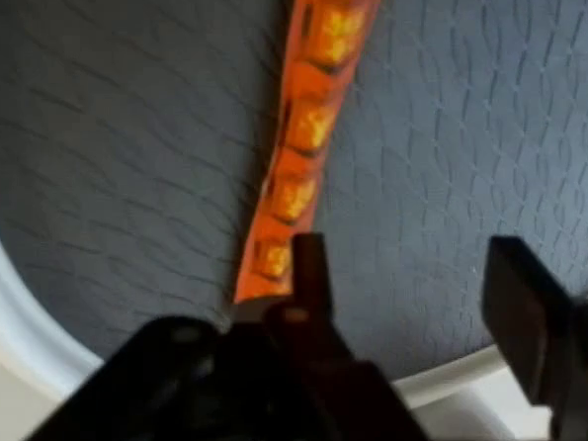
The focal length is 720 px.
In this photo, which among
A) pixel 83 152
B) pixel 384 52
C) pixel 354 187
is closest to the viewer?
pixel 83 152

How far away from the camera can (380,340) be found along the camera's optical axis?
33.5cm

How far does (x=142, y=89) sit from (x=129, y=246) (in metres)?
0.053

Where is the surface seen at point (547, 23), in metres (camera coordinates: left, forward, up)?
(-0.075, 0.216, 0.059)

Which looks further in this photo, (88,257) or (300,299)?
(88,257)

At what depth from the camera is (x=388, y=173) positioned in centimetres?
23.5

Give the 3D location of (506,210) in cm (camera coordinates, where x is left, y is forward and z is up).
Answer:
(-8.5, 29.5, 0.4)

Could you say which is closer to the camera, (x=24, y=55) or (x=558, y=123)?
(x=24, y=55)

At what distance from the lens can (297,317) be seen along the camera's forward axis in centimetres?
12.4

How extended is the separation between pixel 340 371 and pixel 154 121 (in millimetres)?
91

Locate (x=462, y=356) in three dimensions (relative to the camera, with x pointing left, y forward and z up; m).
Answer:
(-0.092, 0.400, -0.074)

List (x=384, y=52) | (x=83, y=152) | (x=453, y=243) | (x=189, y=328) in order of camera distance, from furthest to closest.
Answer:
1. (x=453, y=243)
2. (x=384, y=52)
3. (x=83, y=152)
4. (x=189, y=328)

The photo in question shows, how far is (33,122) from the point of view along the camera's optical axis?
15.3cm

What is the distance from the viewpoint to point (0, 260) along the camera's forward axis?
17.0cm

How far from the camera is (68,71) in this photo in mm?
149

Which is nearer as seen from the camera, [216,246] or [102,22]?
[102,22]

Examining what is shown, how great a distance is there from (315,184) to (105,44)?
0.082 m

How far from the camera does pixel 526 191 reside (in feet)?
0.957

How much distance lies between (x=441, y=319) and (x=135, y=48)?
0.234 meters

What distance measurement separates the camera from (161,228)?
20.0cm

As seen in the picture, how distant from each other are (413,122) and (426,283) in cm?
10.8

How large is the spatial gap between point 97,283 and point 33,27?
0.086m

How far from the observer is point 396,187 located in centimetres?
24.4
